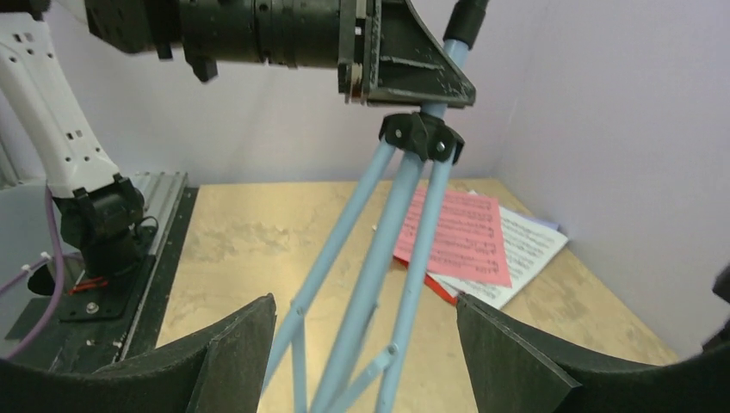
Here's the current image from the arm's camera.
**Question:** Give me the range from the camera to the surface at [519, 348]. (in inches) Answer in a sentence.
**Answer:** Seen from the camera, the surface at [519, 348] lies at a depth of 3.4 in.

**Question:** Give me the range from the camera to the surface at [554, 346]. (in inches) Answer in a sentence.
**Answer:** Seen from the camera, the surface at [554, 346] lies at a depth of 3.3 in.

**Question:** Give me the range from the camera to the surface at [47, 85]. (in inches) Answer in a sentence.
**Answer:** Seen from the camera, the surface at [47, 85] lies at a depth of 15.9 in.

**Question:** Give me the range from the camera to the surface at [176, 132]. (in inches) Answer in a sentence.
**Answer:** Seen from the camera, the surface at [176, 132] lies at a depth of 29.4 in.

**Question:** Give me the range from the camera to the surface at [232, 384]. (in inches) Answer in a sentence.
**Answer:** Seen from the camera, the surface at [232, 384] lies at a depth of 3.8 in.

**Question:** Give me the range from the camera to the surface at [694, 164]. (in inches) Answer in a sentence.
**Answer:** Seen from the camera, the surface at [694, 164] lies at a depth of 20.1 in.

